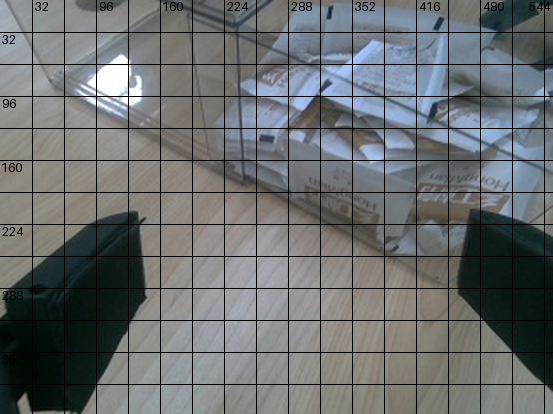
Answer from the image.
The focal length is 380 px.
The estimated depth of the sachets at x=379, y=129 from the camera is 0.189 metres.
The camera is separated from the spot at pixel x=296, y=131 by 0.202 metres.
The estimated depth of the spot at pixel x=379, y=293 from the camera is 0.204 metres.
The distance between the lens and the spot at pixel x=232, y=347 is 0.183 metres.
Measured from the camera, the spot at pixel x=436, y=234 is 0.187 metres away.
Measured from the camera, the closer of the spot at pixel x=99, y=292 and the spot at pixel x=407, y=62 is the spot at pixel x=99, y=292.
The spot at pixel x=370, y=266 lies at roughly 0.212 metres from the camera.
